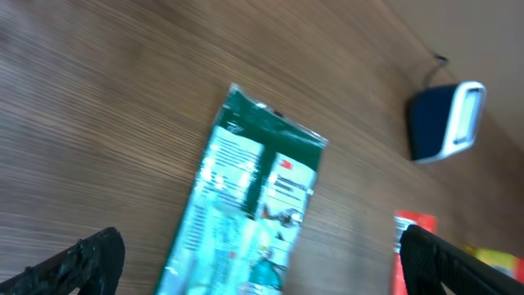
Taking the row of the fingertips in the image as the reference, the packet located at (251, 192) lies above it.
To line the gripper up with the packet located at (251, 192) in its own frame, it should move 10 mm left and 83 mm down.
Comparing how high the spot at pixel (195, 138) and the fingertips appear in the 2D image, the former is higher.
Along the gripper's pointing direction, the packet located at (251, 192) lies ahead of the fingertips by 148 mm.
